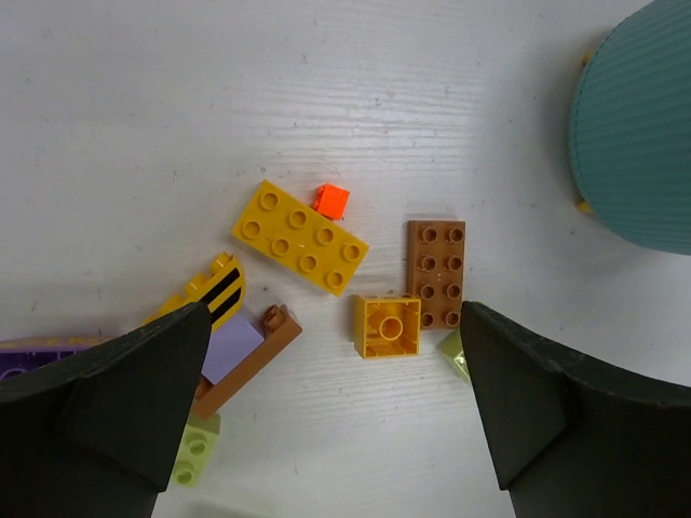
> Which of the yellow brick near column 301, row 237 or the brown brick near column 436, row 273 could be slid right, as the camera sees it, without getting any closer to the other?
the brown brick
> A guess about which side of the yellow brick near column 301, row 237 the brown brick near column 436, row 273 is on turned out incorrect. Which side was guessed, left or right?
left
